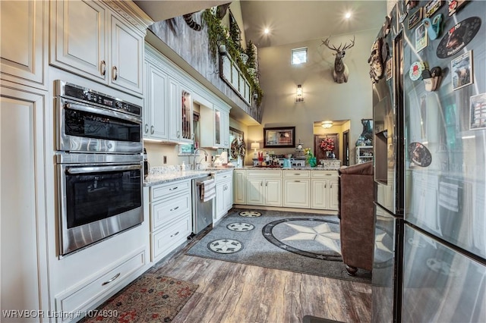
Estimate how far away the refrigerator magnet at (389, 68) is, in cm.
105.9
